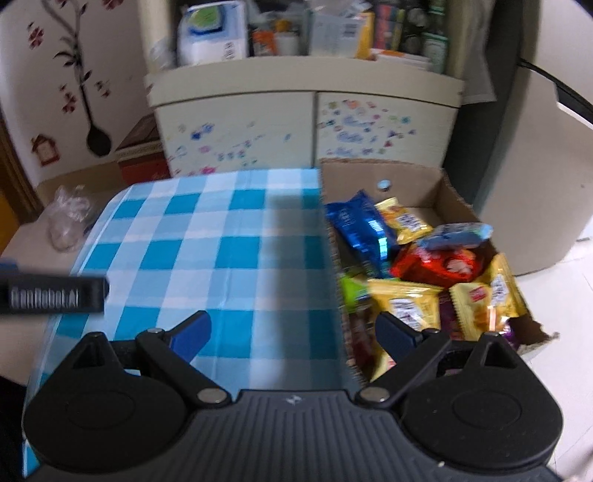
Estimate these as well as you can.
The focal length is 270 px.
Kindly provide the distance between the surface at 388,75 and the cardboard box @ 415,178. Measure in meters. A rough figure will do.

0.18 meters

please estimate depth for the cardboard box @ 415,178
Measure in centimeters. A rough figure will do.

36 centimeters

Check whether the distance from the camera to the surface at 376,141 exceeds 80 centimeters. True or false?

false

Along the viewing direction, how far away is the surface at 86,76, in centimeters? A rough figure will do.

63 centimeters

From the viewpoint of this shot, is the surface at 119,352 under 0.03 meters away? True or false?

false

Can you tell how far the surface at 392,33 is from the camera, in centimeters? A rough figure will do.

36 centimeters

